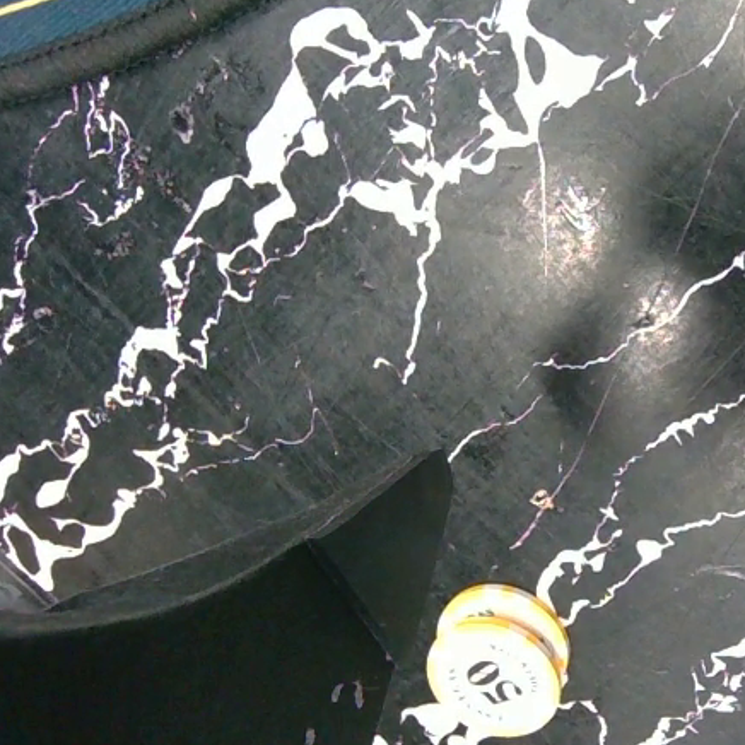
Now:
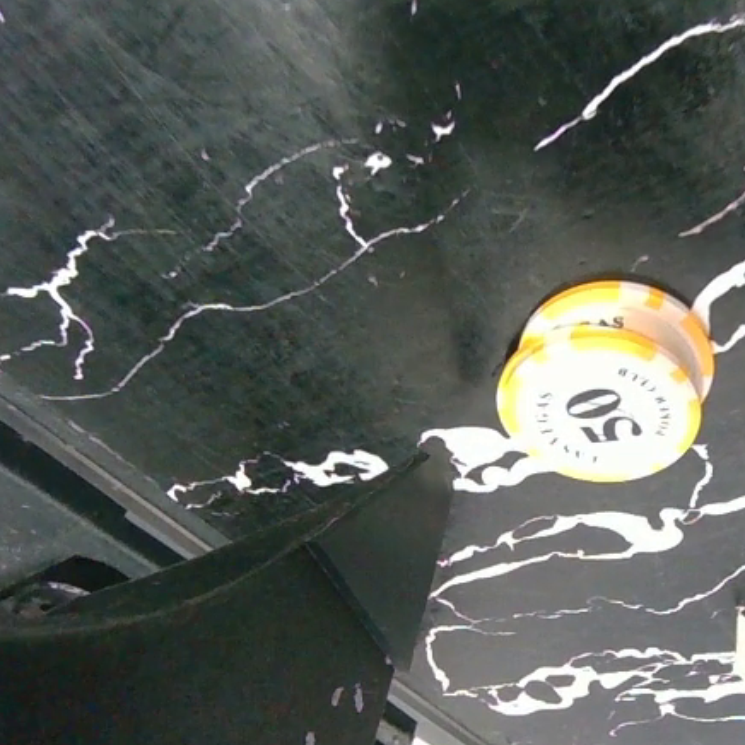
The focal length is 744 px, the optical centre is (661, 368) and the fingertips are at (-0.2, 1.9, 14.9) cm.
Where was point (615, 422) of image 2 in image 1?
[502, 686]
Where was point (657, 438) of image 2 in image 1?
[533, 695]
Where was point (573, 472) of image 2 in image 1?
[495, 731]
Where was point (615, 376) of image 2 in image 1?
[490, 650]
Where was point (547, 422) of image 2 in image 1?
[460, 691]
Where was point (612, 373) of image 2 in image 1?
[487, 648]
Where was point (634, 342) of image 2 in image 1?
[495, 624]
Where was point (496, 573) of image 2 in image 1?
out of view
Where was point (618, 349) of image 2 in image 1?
[485, 630]
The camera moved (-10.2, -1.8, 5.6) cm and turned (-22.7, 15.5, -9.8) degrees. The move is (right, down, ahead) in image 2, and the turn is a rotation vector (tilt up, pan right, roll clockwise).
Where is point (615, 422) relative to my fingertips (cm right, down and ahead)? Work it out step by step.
Same point in image 1: (502, 686)
Lens distortion: small
Without the rotation = (502, 686) rotated by (22.7, -15.5, 9.8) degrees = (264, 340)
Shift in x = 264 - 615 = -351 px
Pixels from centre = 264 - 661 = -397 px
Depth = (focal length * move right - pixels from centre * move ahead) / shift = (744 * (-10.2) - (-397) * 5.6) / (-351) = (-7588.8 - (-2223.2)) / (-351) = -5365.6 / (-351) = 15.3 cm
Right of the camera = (x - centre x) * depth / focal length = (615 - 661) * 15.3 / 744 = -0.9 cm
Down from the camera = (y - centre y) * depth / focal length = (422 - 368) * 15.3 / 744 = 1.1 cm
From the fingertips = (right, down, depth) - fingertips = (-0.9, 1.1, 15.3) - (-0.2, 1.9, 14.9) = (-0.7, -0.8, 0.4) cm
Between the fingers? maybe
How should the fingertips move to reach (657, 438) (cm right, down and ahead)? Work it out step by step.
Same point in image 1: (533, 695)
Lens distortion: small
Without the rotation = (533, 695) rotated by (22.7, -15.5, 9.8) degrees = (298, 352)
Shift in x = 298 - 657 = -359 px
Pixels from centre = 298 - 661 = -363 px
Depth = (focal length * move right - pixels from centre * move ahead) / shift = (744 * (-10.2) - (-363) * 5.6) / (-359) = (-7588.8 - (-2032.8)) / (-359) = -5556 / (-359) = 15.5 cm
Right of the camera = (x - centre x) * depth / focal length = (657 - 661) * 15.5 / 744 = -0.1 cm
Down from the camera = (y - centre y) * depth / focal length = (438 - 368) * 15.5 / 744 = 1.5 cm
From the fingertips = (right, down, depth) - fingertips = (-0.1, 1.5, 15.5) - (-0.2, 1.9, 14.9) = (0.1, -0.4, 0.6) cm
Between the fingers? maybe
